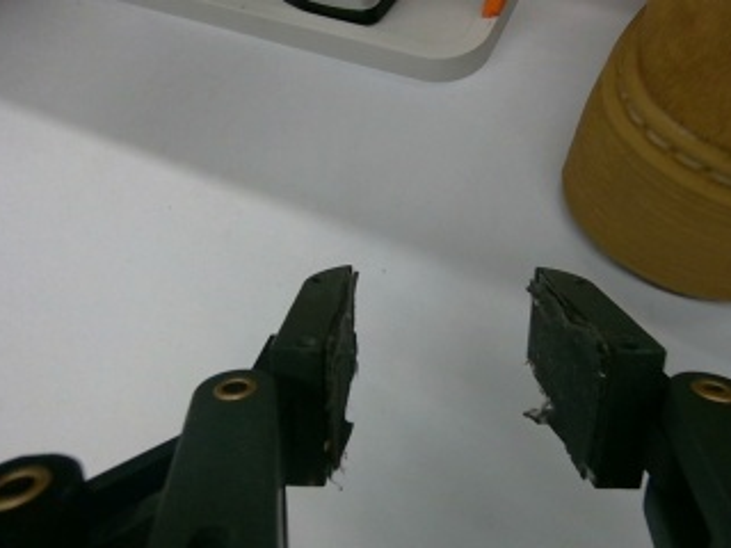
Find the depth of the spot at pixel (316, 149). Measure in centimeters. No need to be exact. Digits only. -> 20
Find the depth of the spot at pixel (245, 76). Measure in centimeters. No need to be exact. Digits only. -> 22
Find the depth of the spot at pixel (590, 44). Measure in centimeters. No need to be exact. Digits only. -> 20
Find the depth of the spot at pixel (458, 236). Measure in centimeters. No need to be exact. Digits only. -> 17
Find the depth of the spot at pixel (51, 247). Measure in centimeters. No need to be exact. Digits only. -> 19
